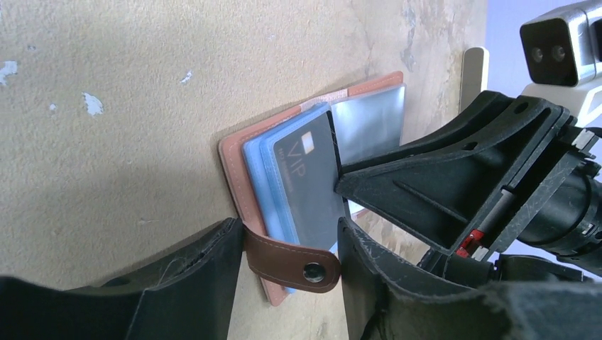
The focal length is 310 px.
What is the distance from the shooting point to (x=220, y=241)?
0.106 meters

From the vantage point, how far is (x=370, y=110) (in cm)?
22.1

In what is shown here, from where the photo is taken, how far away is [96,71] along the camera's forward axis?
0.101 metres

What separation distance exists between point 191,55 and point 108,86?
0.035 metres

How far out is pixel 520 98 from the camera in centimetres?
17.2

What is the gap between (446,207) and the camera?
186 mm

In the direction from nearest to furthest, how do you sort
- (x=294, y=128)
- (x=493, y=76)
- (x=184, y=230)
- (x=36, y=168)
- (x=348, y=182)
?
(x=36, y=168) < (x=184, y=230) < (x=294, y=128) < (x=348, y=182) < (x=493, y=76)

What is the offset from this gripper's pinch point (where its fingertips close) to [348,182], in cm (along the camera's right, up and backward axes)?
(3.5, 1.9, -4.3)

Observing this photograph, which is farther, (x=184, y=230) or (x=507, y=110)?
(x=507, y=110)

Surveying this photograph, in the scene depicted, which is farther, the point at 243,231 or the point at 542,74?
the point at 542,74

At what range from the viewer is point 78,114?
99 millimetres

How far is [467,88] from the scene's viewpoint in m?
0.438

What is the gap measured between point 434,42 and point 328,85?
0.213 m

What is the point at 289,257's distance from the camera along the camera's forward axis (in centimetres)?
12.8

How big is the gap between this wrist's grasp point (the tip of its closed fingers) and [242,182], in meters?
0.031

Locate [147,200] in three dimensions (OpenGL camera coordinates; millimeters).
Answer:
(-62, -11, -119)

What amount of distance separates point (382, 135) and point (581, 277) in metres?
0.289

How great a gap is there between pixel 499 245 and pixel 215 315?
164mm

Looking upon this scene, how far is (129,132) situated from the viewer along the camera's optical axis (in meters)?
0.111

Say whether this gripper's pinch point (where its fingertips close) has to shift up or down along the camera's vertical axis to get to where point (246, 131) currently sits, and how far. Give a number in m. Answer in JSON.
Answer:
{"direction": "up", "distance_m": 0.046}

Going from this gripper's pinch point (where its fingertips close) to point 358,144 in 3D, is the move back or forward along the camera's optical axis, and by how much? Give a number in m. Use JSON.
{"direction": "forward", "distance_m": 0.067}

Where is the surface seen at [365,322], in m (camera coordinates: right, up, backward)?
(0.016, -0.039, -0.078)

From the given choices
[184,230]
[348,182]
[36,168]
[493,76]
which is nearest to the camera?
[36,168]

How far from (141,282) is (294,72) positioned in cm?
13.7

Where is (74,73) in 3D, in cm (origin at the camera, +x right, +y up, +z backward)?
(-7.4, 3.2, -9.7)

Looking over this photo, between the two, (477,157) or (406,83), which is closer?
(477,157)
